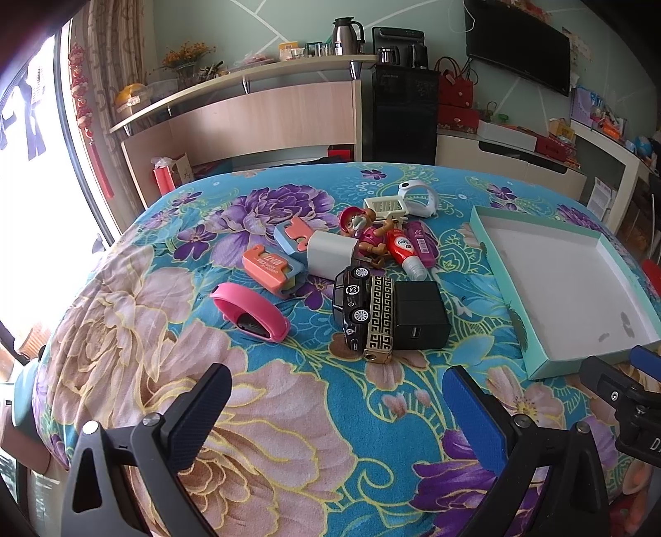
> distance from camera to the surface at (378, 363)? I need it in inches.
7.1 in.
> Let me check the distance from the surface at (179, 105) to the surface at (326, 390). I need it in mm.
2043 mm.
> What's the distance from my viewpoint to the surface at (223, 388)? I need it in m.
0.098 m.
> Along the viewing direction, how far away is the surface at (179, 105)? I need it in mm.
1181 mm.
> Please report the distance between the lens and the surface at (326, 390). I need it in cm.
16.7 cm.
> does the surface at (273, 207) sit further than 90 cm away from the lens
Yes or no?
No.
